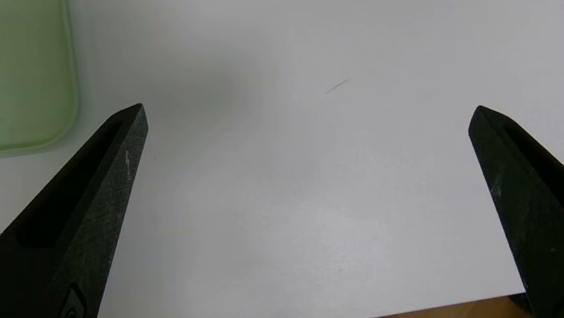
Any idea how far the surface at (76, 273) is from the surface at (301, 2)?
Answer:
Roughly 0.300 metres.
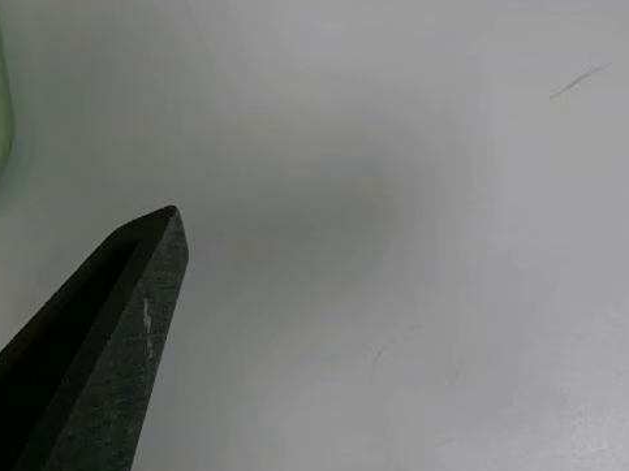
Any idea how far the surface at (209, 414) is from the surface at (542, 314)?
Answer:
Roughly 0.125 metres.
